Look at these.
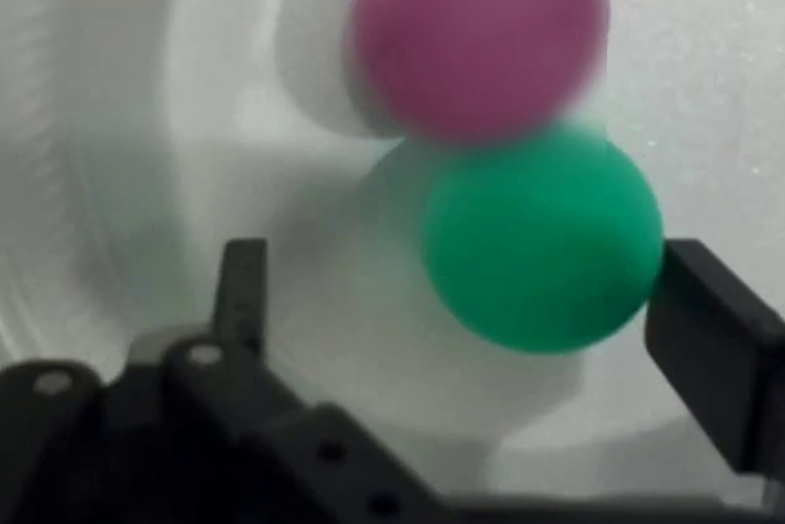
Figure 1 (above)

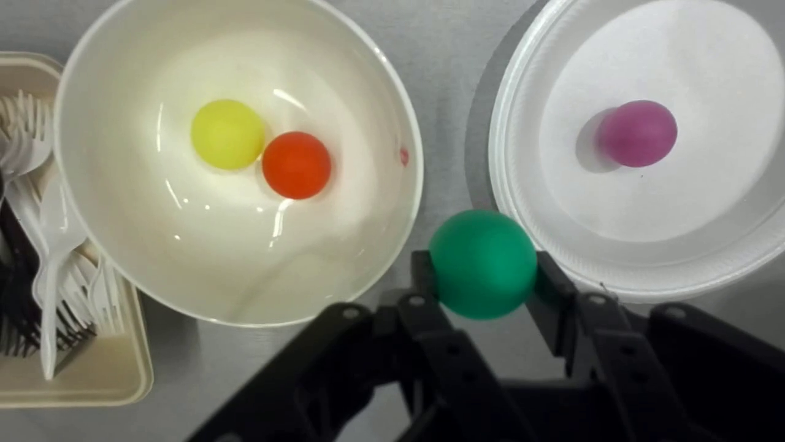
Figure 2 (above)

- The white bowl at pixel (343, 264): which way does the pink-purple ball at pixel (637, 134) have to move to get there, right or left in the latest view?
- Left
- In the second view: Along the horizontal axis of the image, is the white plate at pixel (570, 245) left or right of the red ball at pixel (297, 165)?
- Right
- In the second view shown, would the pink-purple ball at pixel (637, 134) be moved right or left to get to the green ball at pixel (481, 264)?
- Left
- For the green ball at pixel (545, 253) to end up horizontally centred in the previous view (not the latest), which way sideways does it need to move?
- Left
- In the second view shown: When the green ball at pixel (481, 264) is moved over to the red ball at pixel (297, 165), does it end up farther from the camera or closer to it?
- Farther
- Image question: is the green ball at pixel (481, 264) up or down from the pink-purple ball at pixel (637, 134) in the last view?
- Down
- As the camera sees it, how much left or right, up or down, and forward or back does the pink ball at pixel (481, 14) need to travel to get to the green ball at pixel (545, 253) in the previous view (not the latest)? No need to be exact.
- Right 1 cm, down 4 cm and forward 1 cm
